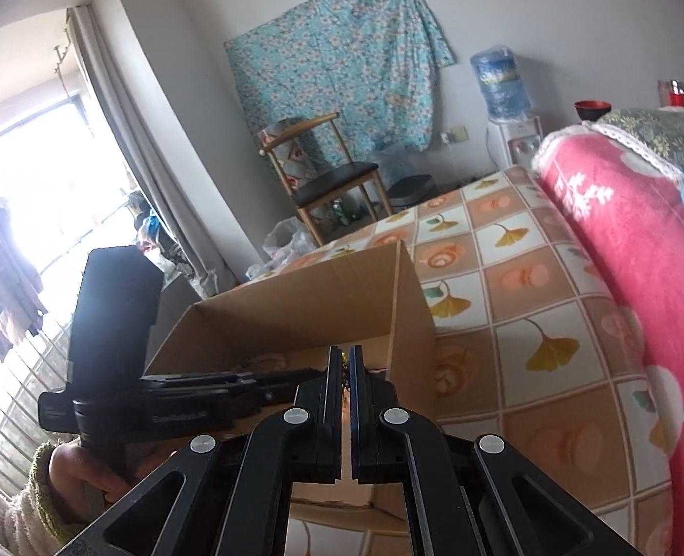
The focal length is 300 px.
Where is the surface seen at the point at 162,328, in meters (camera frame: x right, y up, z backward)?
(-0.886, -0.245, -1.290)

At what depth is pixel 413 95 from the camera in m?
1.471

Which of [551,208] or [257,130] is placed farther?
[257,130]

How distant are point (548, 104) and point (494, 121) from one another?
0.425 m

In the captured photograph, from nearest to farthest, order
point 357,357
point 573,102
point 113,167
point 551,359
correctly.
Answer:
point 357,357 → point 551,359 → point 573,102 → point 113,167

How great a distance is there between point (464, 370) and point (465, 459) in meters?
0.207

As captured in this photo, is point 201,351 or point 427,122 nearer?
point 201,351

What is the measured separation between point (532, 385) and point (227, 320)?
361mm

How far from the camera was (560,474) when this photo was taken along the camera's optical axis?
5.23 inches

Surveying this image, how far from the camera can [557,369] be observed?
19.6 cm

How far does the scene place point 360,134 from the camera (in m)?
1.695

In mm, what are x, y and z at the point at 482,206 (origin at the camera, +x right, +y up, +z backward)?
(234, 121, -459)

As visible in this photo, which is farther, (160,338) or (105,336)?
(160,338)

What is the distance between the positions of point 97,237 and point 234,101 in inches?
64.24

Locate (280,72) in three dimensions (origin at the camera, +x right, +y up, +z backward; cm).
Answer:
(-38.8, 127.0, -153.1)

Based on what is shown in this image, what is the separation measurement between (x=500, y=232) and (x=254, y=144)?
1.865 metres

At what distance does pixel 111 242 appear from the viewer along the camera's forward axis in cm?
207.4

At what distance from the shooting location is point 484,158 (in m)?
1.591

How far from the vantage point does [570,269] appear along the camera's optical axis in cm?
26.1

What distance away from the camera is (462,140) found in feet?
5.132

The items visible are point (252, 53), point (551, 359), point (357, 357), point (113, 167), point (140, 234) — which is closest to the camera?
point (357, 357)

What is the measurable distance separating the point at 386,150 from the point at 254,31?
1178 millimetres

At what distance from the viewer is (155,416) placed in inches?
3.87
